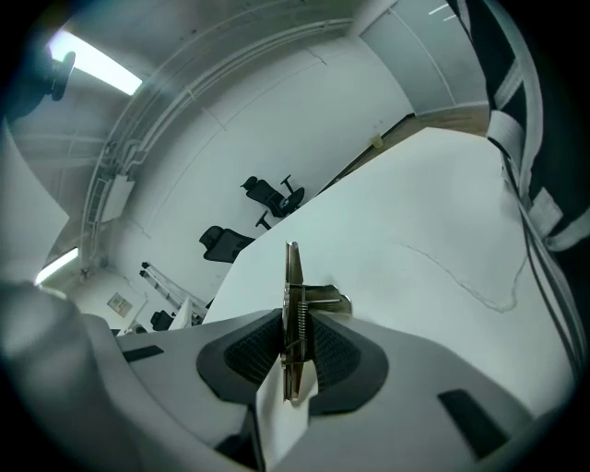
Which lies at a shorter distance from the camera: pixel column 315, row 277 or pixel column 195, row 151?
pixel column 315, row 277
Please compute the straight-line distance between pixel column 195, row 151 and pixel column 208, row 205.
0.95 m
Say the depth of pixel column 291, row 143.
2.14 m
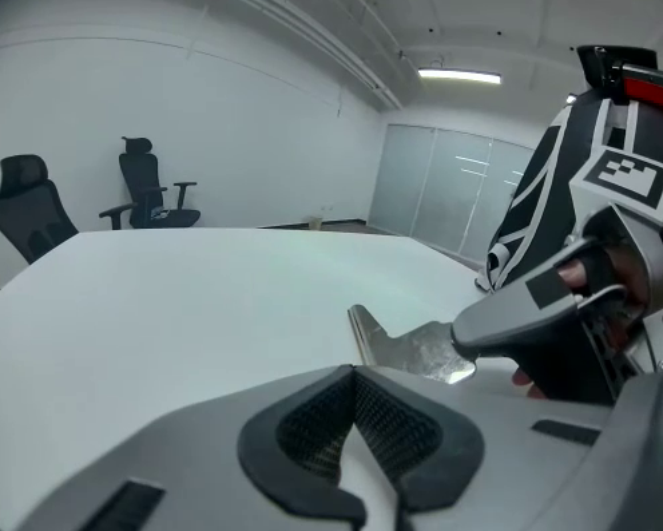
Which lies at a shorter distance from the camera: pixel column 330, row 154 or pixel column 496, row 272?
pixel column 496, row 272
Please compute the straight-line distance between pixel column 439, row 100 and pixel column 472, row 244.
3.01 m
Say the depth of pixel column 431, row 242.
3.92 m
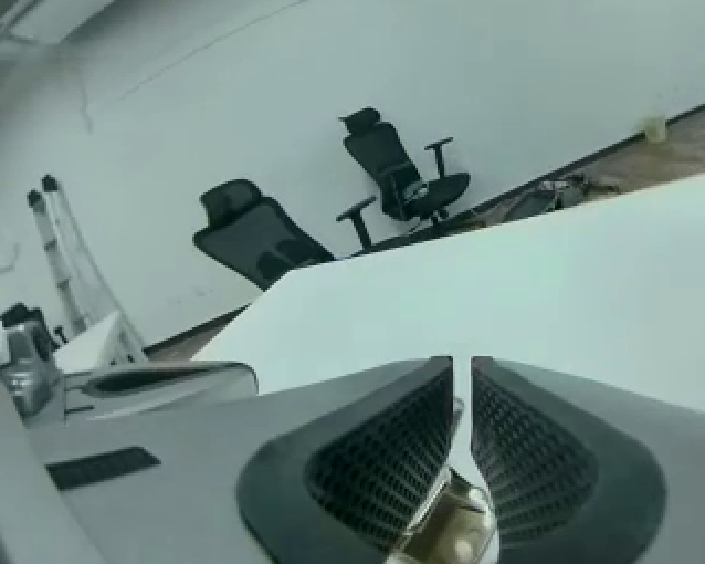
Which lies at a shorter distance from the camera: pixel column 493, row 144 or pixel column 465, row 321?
pixel column 465, row 321
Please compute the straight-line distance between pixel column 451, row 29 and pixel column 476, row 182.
1.25 m
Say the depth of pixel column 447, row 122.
2.28 m
